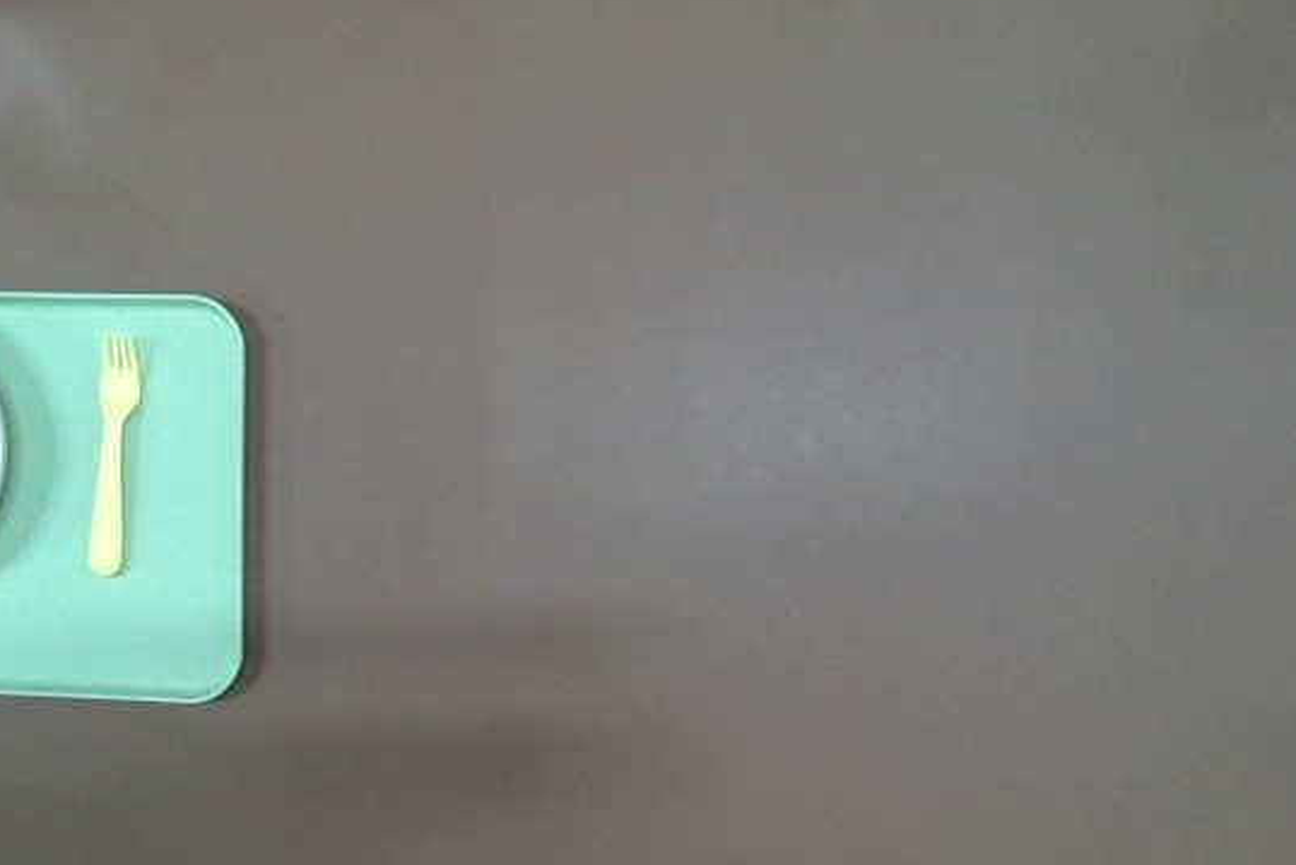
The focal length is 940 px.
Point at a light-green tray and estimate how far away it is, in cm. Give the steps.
Pixel: (18, 620)
Opposite edges: (31, 695), (36, 295)
Size in the image = √((36 − 31)² + (695 − 295)²) = 400 px
Real size ≈ 26.6 cm
Depth = focal length × real size ÷ size in the image = 940 × 26.6 ÷ 400 = 62.5 cm
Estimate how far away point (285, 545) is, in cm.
61.0
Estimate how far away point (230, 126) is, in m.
0.596
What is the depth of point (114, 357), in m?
0.607
